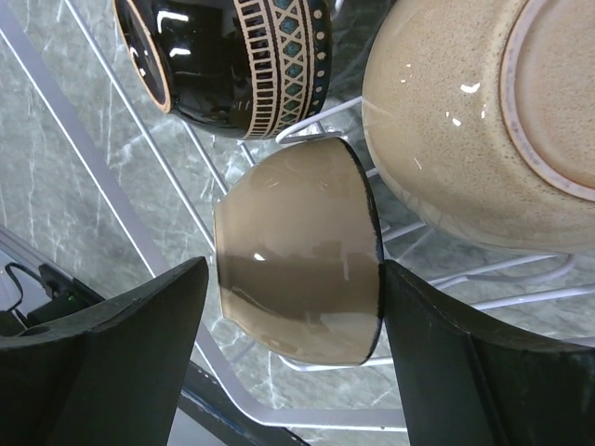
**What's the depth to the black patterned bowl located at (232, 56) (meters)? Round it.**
0.14 meters

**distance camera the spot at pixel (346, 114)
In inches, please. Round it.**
9 inches

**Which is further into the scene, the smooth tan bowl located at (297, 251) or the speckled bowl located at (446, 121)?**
the smooth tan bowl

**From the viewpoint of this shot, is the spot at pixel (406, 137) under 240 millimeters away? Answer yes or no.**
yes

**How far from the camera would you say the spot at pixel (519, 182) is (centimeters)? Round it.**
9 centimeters

